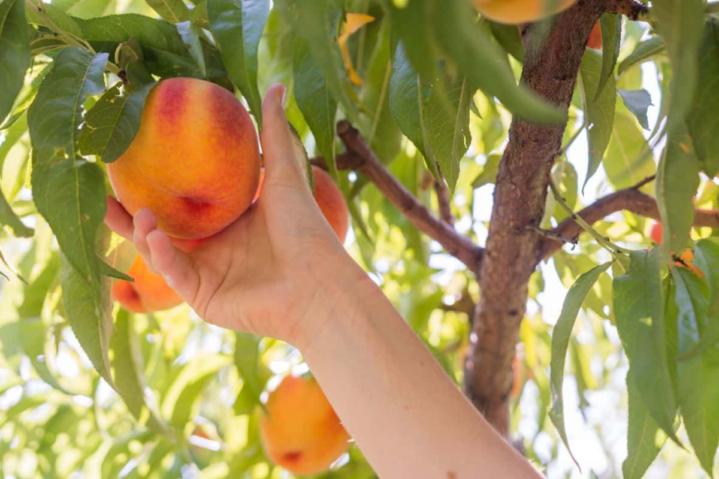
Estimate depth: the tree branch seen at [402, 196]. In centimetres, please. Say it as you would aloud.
seventy-six centimetres
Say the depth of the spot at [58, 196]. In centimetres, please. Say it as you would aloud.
forty-eight centimetres
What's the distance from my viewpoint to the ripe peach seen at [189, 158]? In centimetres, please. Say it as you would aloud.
fifty-five centimetres
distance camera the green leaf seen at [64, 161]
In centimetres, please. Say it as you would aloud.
forty-eight centimetres
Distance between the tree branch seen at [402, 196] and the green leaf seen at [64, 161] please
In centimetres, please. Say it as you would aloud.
thirty-three centimetres
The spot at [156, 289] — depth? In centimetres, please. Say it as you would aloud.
seventy-two centimetres
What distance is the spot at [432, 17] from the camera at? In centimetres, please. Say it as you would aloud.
thirty-six centimetres
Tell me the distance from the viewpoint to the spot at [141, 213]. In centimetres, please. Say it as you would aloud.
fifty-five centimetres
